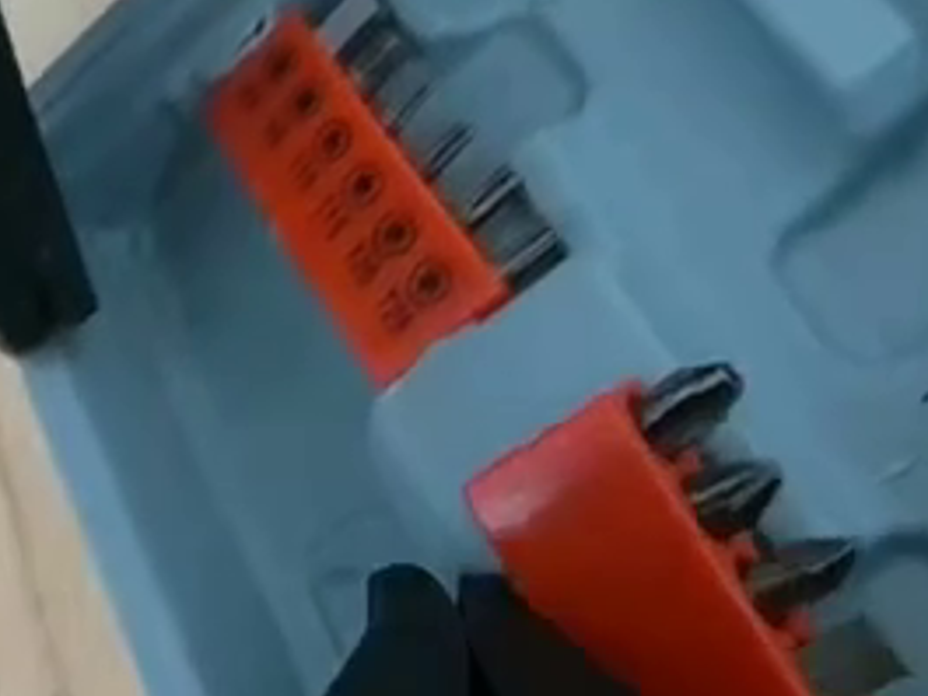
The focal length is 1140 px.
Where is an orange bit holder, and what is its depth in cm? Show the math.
Location: (404, 278)
Edge pixels: (282, 240), (404, 153)
Size in the image = sqrt((404 - 282)^2 + (240 - 153)^2) = 150 px
Actual size ≈ 1.8 cm
Distance from the camera = focal length * actual size / size in the image = 1140 * 1.8 / 150 = 13.7 cm
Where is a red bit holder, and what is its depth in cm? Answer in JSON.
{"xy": [621, 571], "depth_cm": 10.0}
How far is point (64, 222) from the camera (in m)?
0.125
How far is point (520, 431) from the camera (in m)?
0.116
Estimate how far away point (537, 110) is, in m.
0.127
